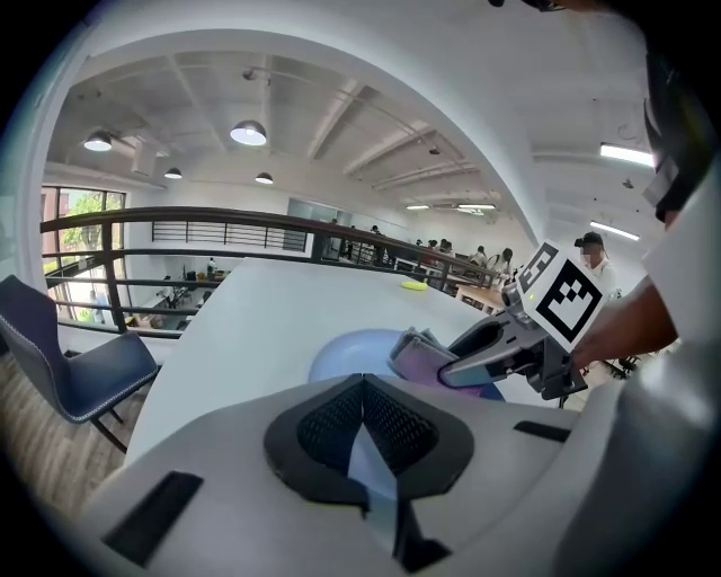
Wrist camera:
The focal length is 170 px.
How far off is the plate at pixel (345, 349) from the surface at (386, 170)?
It comes to 21.2 feet.
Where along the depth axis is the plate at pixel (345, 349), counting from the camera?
Close to 0.8 feet.
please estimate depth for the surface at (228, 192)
Somewhere near 14.8 feet.
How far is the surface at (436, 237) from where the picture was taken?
Looks like 19.7 feet.
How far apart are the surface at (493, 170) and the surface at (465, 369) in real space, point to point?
That's roughly 8.1 feet.
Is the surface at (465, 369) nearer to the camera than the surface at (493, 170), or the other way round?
It looks like the surface at (465, 369) is nearer.
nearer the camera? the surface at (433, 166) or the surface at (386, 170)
It looks like the surface at (433, 166) is nearer.
